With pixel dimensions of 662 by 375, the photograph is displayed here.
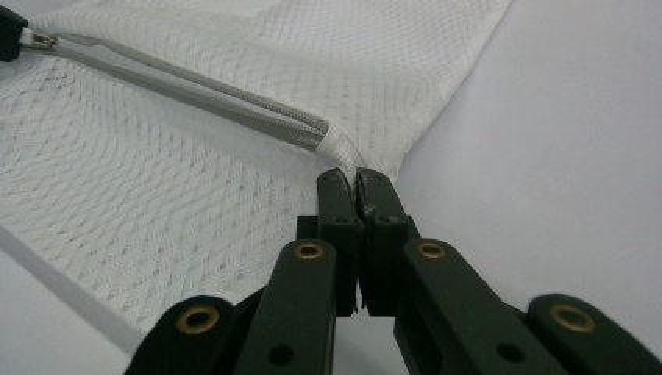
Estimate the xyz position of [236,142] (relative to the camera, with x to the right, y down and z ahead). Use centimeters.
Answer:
(-4.2, -2.0, 15.2)

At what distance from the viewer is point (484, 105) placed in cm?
19.9

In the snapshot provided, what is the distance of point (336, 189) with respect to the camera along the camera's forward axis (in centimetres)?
9.0

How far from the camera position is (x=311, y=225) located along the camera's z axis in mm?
84

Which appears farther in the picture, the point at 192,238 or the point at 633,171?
the point at 633,171

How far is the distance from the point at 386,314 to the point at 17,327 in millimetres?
147

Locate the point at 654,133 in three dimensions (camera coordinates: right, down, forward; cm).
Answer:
(17.7, -2.9, 18.4)

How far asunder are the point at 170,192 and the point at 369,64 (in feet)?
0.47

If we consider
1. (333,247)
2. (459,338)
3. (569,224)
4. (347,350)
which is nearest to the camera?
(459,338)

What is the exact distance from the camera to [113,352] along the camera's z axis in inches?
4.52

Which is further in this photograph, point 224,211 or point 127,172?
point 127,172

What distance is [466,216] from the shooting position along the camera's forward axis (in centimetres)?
15.6

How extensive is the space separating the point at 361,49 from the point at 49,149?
0.624 ft

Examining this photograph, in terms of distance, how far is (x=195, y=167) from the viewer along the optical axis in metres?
0.16

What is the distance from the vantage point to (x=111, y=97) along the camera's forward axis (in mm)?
176

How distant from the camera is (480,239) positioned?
0.487 feet

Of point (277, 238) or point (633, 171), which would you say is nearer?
point (277, 238)

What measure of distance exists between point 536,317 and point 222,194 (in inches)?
4.74

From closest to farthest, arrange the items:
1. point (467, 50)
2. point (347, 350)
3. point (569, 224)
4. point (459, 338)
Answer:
point (459, 338), point (347, 350), point (569, 224), point (467, 50)

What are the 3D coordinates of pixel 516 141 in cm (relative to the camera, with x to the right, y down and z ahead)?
(10.0, -2.5, 18.2)

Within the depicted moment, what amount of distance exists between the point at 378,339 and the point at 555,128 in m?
0.15

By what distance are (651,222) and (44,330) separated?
0.851 ft

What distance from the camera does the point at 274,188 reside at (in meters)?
0.14
